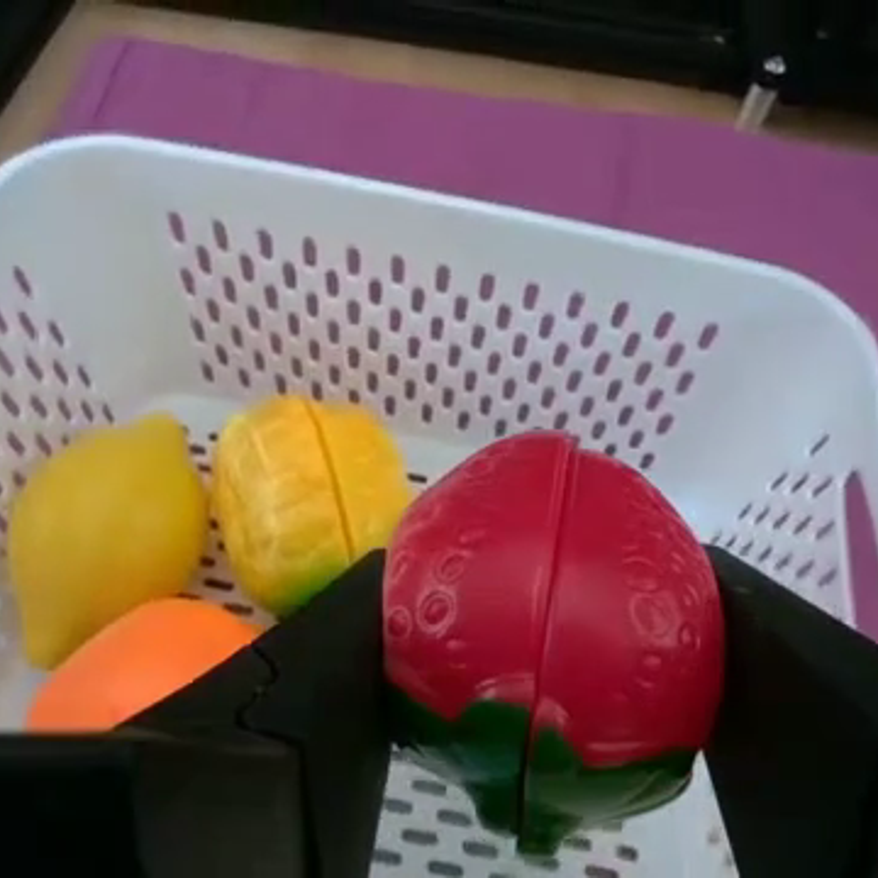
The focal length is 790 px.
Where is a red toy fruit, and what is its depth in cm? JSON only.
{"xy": [554, 632], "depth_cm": 7.3}
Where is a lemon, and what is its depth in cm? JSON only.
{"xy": [110, 520], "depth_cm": 16.9}
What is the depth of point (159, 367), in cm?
21.2
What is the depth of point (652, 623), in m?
0.07
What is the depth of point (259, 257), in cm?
18.8
